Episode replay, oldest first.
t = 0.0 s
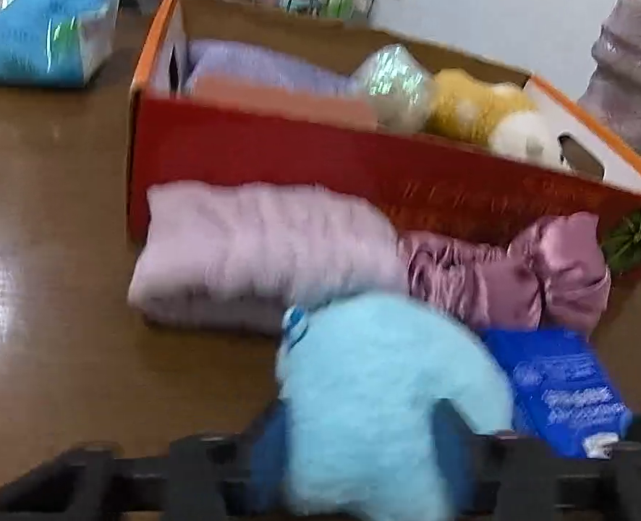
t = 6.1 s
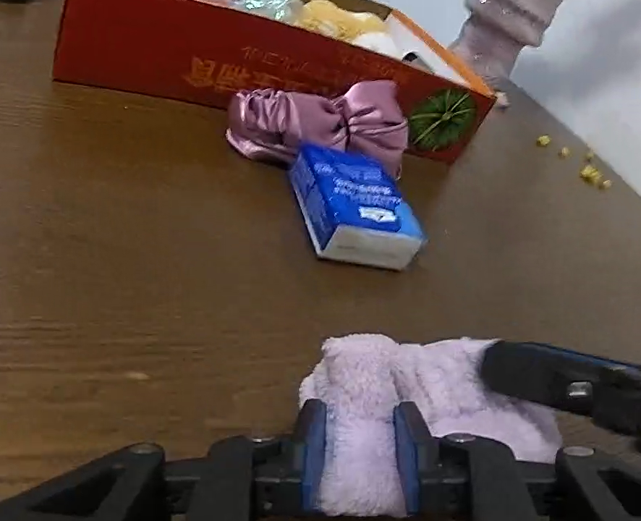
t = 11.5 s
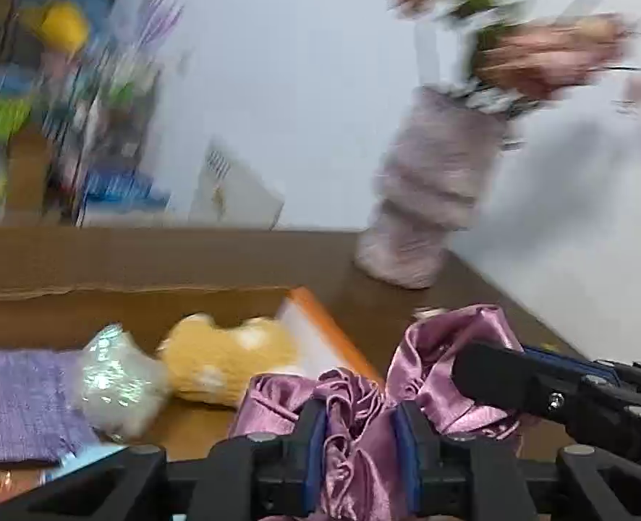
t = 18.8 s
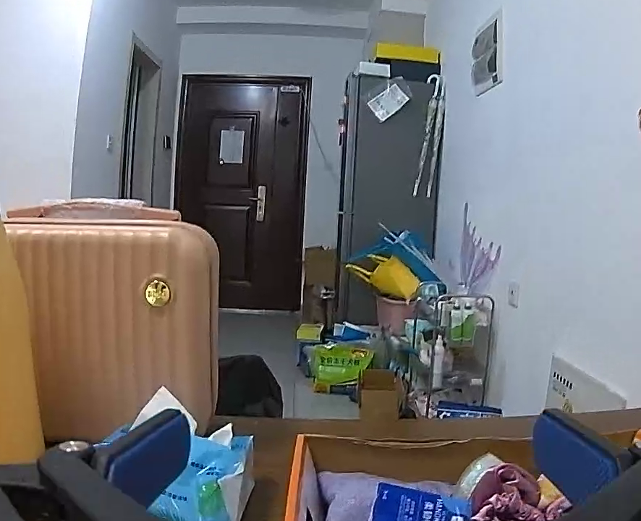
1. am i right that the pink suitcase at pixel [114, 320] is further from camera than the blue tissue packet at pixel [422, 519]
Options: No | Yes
Yes
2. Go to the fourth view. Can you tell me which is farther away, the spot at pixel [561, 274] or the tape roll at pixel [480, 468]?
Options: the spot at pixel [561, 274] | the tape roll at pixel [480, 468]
the spot at pixel [561, 274]
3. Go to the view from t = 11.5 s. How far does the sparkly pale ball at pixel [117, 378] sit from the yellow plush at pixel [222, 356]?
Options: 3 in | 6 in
3 in
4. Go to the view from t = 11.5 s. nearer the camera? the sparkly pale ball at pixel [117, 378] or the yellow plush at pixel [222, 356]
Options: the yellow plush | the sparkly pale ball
the sparkly pale ball
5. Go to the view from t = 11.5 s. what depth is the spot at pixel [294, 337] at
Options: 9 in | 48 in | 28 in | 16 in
16 in
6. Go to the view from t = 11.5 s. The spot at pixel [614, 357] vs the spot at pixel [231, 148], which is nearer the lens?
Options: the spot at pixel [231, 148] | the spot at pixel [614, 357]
the spot at pixel [614, 357]
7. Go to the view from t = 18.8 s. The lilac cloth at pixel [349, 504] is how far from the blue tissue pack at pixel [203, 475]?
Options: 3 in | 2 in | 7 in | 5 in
5 in
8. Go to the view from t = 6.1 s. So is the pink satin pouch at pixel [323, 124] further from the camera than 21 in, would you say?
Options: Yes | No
No
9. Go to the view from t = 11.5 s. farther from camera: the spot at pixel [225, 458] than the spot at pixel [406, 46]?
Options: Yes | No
No
